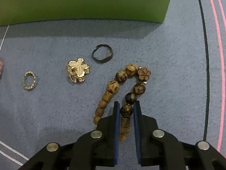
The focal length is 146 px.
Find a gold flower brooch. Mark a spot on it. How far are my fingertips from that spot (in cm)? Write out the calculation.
Where the fingertips would meet: pixel (128, 109), depth ≈ 12.9 cm
Gold flower brooch: pixel (78, 69), depth ≈ 13.2 cm
Forward = object depth - fingertip depth = 13.2 - 12.9 = 0.3 cm
Right of the fingertips ≈ -4.7 cm
Down from the fingertips ≈ -3.6 cm
Straight-line distance = √(forward² + right² + down²) = √(0.3² + (-4.7)² + (-3.6)²) = 5.9 cm
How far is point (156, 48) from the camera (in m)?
0.149
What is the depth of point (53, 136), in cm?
12.9
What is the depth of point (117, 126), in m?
0.091
